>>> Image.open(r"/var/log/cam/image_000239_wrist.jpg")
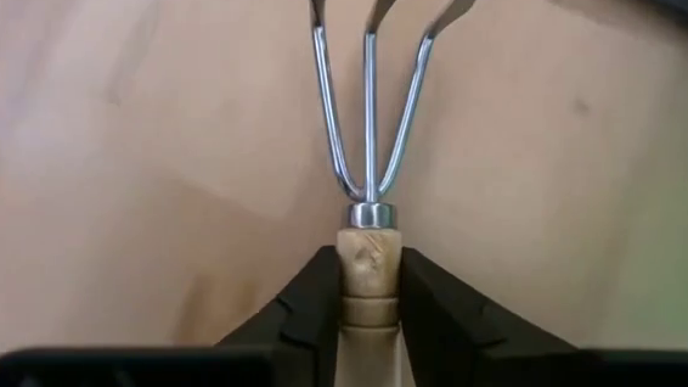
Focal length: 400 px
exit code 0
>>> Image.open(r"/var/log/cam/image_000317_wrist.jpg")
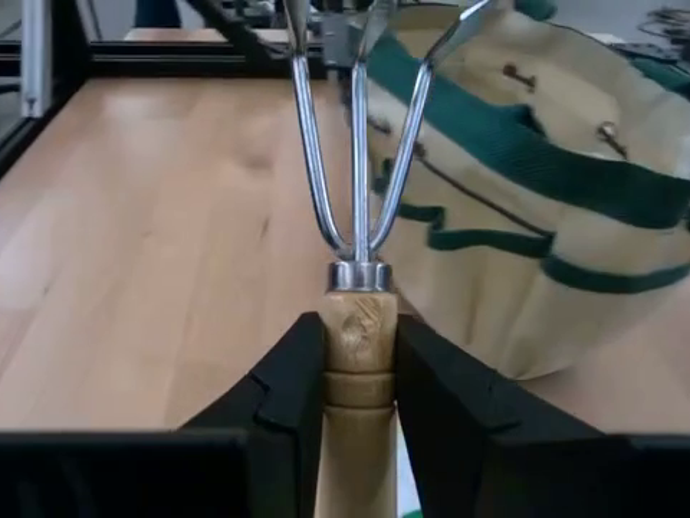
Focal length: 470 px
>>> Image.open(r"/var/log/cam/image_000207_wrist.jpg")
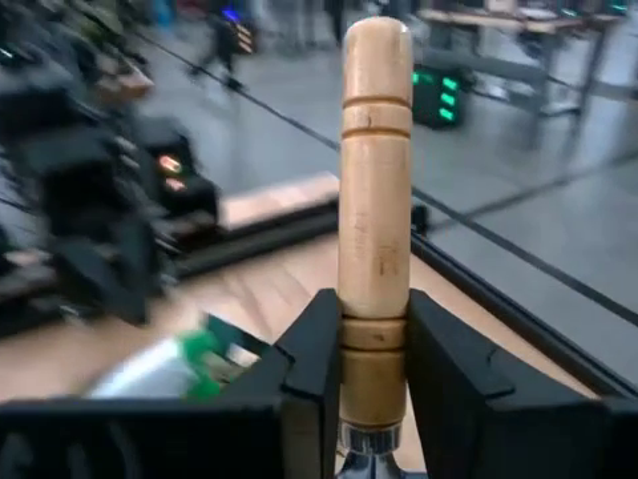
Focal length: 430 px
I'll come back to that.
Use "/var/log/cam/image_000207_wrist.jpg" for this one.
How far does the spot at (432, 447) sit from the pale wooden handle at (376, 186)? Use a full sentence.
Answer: The straight-line distance between the pale wooden handle at (376, 186) and the spot at (432, 447) is 5.4 centimetres.
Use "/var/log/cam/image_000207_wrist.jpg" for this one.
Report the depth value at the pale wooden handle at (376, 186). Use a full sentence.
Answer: Along the camera's viewing axis, the pale wooden handle at (376, 186) is 9.7 centimetres out.
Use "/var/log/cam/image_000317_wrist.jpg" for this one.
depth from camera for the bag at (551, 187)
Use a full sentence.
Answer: From where the picture was taken, the bag at (551, 187) is about 17.2 centimetres away.
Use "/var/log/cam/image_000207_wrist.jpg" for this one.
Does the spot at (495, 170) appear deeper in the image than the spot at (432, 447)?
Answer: yes
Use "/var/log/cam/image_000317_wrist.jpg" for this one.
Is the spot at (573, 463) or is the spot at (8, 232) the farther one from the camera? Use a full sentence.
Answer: Between the spot at (573, 463) and the spot at (8, 232), the more distant from the lens is the spot at (8, 232).
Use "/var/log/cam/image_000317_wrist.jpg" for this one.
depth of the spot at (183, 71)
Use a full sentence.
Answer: The estimated depth of the spot at (183, 71) from the camera is 54.1 centimetres.
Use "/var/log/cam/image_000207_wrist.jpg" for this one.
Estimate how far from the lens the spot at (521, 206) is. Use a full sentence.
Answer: Along the camera's viewing axis, the spot at (521, 206) is 242.3 centimetres out.
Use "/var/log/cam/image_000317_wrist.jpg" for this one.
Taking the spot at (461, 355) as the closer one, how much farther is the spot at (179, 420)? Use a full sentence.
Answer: From the camera, the spot at (179, 420) is more distant than the spot at (461, 355) by 14.6 centimetres.
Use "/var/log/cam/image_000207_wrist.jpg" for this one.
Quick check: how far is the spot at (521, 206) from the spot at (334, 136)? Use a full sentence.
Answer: The spot at (521, 206) and the spot at (334, 136) sit about 160.2 centimetres from each other.
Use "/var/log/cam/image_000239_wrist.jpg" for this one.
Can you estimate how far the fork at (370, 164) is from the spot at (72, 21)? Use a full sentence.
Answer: The segment joining the spot at (72, 21) and the fork at (370, 164) has a length of 10.8 centimetres.
